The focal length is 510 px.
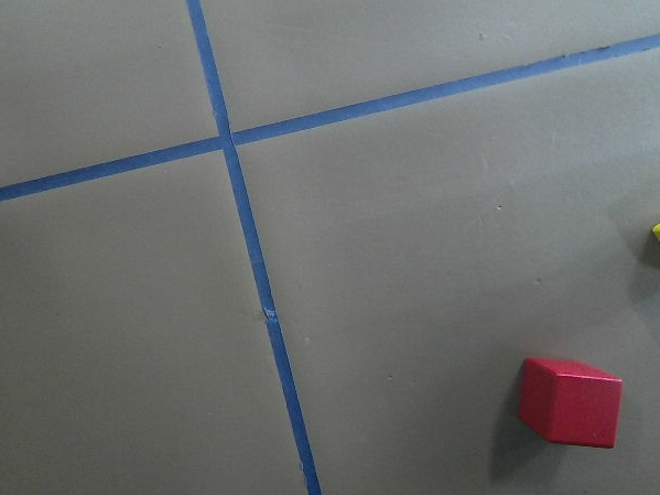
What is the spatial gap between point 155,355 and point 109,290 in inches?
2.34

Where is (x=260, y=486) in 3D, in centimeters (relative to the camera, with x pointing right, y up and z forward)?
(-5.3, -18.2, 38.7)

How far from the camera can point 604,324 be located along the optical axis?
40.1cm

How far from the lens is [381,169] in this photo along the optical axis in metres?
0.391

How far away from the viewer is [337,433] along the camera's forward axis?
39.0cm

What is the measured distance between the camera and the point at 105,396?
1.246 feet

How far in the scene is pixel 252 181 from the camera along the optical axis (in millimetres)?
385

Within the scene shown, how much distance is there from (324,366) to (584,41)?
1.048 ft

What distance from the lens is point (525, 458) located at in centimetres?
39.8

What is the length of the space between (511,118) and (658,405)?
0.831ft

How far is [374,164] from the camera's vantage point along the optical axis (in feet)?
1.281

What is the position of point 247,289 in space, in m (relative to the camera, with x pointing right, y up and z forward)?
(-0.062, -0.032, 0.385)

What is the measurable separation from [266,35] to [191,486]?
0.344 meters

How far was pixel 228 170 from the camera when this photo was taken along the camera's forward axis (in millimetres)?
384

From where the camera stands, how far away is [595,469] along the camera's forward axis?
0.401 metres

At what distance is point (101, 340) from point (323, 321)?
0.545 feet

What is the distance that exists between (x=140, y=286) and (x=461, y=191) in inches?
9.94

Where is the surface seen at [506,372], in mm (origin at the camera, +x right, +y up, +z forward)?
(136, -96, 397)
